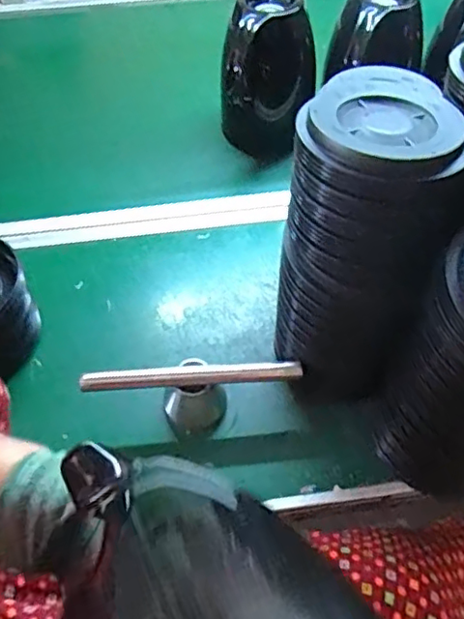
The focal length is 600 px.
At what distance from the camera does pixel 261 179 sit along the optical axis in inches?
30.21

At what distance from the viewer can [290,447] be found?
0.589 m

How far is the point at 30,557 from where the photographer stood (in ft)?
1.139

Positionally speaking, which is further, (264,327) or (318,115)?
(264,327)

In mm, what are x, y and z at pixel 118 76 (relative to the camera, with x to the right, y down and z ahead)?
(-211, -430, 1063)

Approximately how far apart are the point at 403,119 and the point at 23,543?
35.9 centimetres

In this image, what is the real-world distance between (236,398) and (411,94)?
0.332m

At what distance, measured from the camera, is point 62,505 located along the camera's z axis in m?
0.335

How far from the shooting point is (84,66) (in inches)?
41.91

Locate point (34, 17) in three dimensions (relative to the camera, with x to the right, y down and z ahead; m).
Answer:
(-0.356, -0.522, 1.015)

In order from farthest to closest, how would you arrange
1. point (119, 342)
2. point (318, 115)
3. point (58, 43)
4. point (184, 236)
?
1. point (58, 43)
2. point (184, 236)
3. point (119, 342)
4. point (318, 115)

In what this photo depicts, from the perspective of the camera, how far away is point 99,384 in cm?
56.0

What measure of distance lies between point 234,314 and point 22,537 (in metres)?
0.362

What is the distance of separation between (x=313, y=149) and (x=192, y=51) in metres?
0.760

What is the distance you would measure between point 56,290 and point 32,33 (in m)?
0.599

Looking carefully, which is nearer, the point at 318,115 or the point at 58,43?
the point at 318,115

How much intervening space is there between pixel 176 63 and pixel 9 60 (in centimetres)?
29.7

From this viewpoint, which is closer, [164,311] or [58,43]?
[164,311]

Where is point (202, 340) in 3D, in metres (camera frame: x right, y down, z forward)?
(-0.032, 0.032, 0.655)

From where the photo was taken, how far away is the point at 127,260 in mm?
711

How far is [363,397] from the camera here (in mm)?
586

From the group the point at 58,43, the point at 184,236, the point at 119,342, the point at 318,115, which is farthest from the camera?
the point at 58,43

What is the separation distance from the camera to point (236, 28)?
2.228 feet
